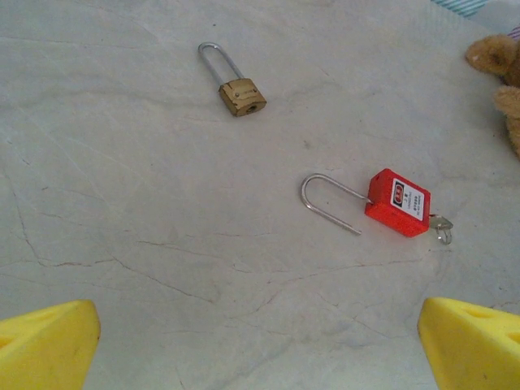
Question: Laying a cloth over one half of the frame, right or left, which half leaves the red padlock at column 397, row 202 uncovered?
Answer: left

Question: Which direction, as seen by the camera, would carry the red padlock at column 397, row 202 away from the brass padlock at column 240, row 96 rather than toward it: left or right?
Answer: right

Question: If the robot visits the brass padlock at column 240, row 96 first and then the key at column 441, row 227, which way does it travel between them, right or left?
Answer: right

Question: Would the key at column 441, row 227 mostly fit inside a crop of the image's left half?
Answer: no

